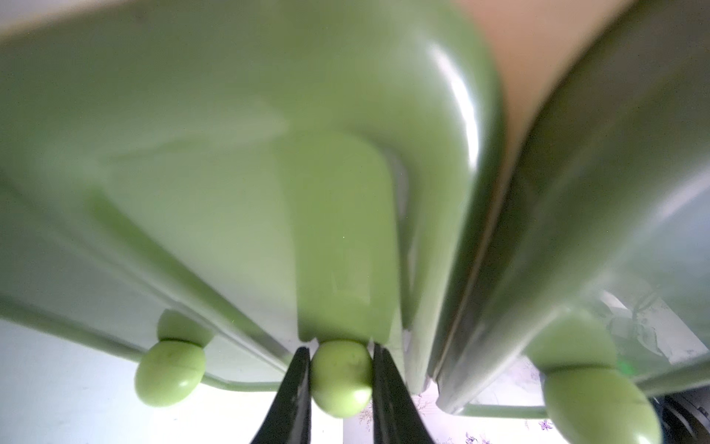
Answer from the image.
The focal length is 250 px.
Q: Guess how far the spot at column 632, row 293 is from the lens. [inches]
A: 2.4 inches
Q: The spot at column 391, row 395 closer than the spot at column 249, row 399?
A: Yep
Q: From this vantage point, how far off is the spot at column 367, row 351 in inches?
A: 3.6 inches
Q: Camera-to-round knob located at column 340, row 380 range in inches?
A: 3.2 inches
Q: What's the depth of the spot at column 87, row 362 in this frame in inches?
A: 4.2 inches
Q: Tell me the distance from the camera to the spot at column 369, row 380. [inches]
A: 3.4 inches
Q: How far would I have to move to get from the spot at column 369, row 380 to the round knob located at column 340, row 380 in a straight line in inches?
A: 0.4 inches
